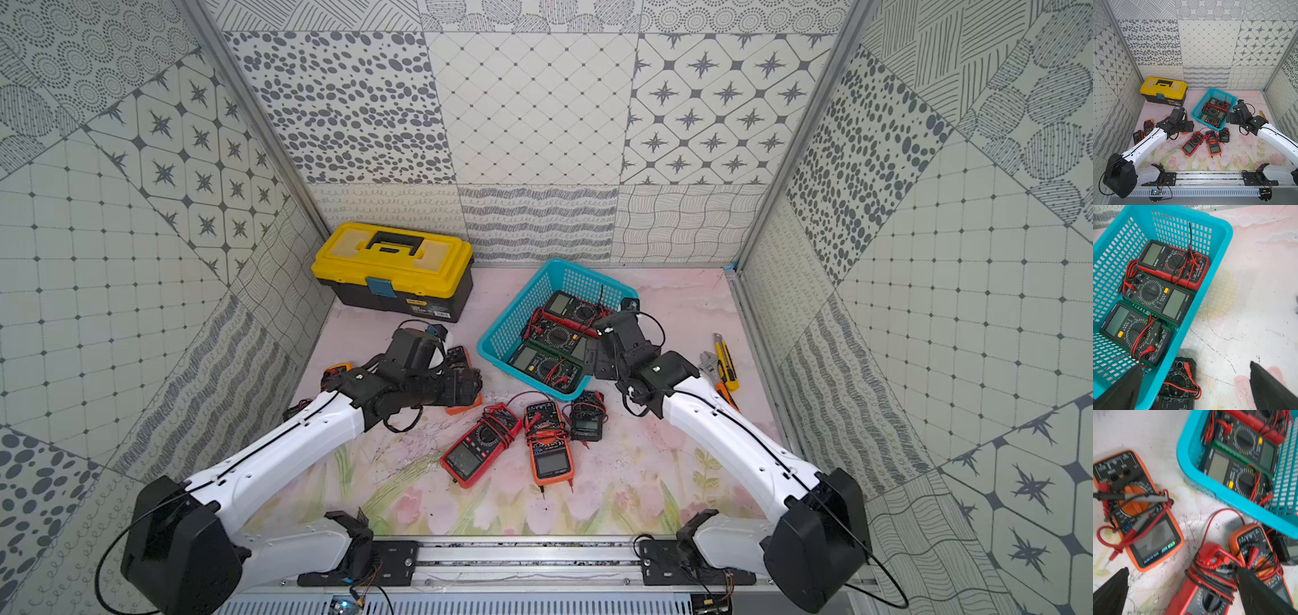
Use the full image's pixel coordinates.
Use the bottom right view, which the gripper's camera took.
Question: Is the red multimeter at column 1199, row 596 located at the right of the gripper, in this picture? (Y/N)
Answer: Y.

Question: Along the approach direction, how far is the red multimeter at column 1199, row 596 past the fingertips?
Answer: 3.4 cm.

